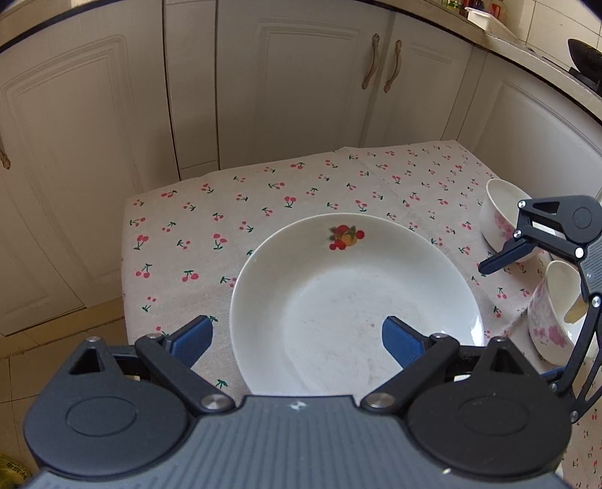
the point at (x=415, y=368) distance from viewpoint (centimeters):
8
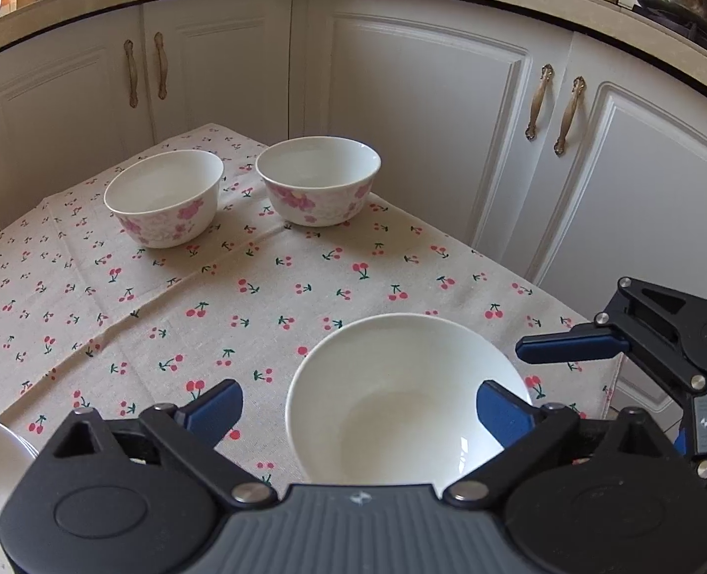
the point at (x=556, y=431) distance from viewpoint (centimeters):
8
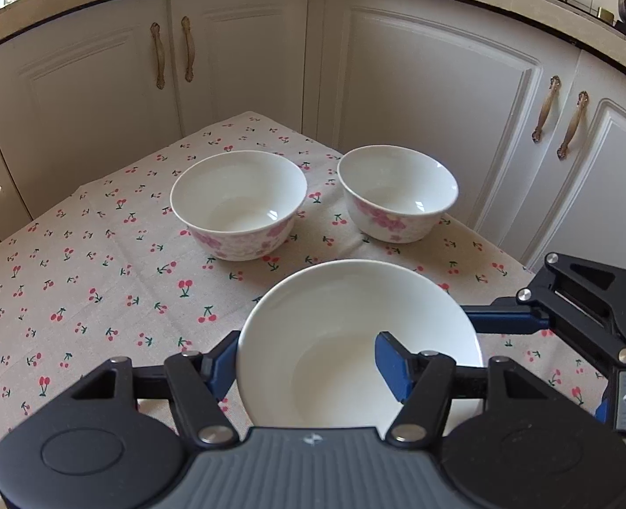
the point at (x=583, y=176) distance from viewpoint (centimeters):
45
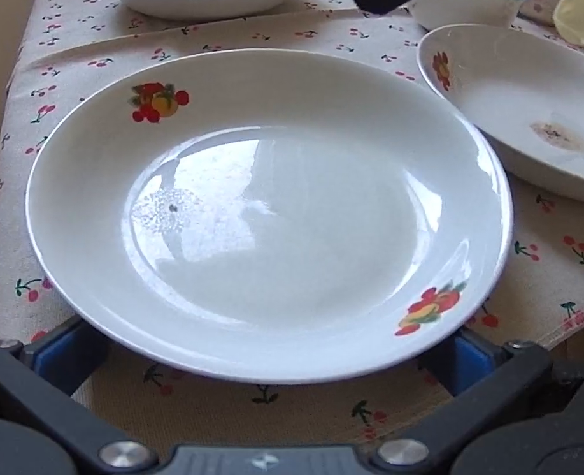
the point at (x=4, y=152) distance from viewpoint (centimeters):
22
